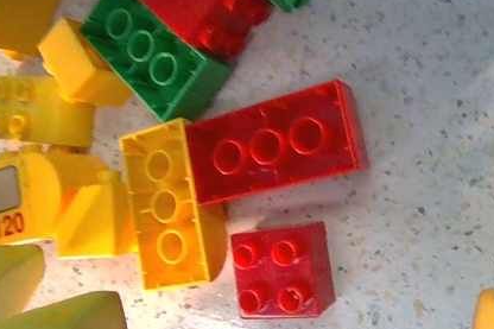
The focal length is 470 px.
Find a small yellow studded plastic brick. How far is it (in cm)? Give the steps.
Location: (82, 73)
Opposite edges: (49, 32), (105, 104)
Size in the image = √((105 − 49)² + (104 − 32)²) = 91 px
True size ≈ 3.8 cm
Distance from the camera = focal length × true size ÷ size in the image = 470 × 3.8 ÷ 91 = 19.6 cm
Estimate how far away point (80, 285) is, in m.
0.23
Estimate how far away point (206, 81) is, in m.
0.19
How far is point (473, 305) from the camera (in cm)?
15.8
